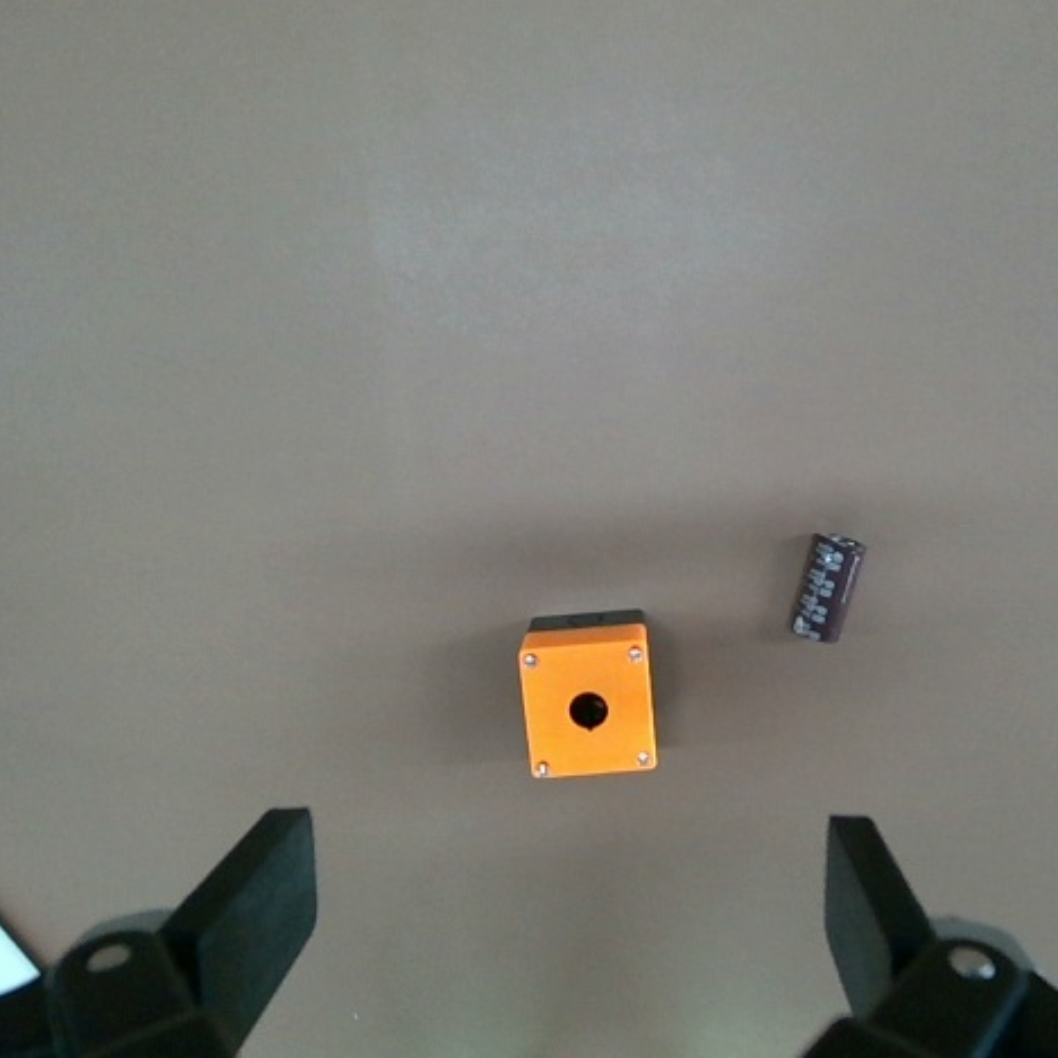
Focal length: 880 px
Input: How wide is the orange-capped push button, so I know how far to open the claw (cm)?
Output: 7.1 centimetres
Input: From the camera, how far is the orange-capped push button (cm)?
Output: 48.9 centimetres
